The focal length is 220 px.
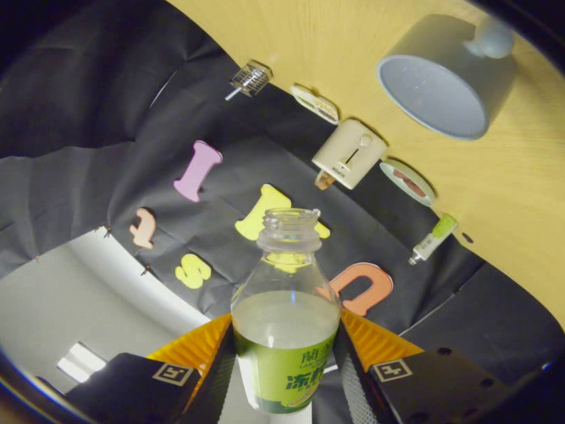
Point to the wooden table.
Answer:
[534,194]

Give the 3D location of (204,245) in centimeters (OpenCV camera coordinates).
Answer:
(-39.9, 19.1, 107.7)

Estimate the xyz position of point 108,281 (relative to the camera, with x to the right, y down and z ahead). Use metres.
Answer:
(-1.398, 0.619, 1.277)

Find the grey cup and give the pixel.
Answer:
[445, 79]

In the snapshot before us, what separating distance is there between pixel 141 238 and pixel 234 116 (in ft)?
3.273

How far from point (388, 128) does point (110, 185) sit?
4.383 feet

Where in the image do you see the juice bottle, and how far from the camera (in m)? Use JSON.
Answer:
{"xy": [285, 311], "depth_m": 0.094}

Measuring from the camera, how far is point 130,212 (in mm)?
1133

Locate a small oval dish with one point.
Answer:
(406, 182)

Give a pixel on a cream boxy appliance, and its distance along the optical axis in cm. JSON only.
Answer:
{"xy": [348, 154], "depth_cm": 48.3}

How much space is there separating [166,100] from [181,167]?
1.336 ft

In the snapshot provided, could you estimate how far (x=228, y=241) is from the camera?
103.8 cm

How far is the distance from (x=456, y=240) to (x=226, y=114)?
112.5 cm

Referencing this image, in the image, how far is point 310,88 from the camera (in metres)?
0.543

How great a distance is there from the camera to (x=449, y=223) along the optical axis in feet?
1.775

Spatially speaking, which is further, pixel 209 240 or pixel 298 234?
pixel 209 240

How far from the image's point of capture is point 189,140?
2.915 feet

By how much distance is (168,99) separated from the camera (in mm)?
830

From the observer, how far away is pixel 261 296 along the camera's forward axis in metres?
0.099

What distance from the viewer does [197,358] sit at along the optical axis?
0.238 ft

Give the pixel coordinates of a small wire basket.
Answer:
[251,78]

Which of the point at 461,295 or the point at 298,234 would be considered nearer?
the point at 298,234

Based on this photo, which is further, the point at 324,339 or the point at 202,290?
the point at 202,290
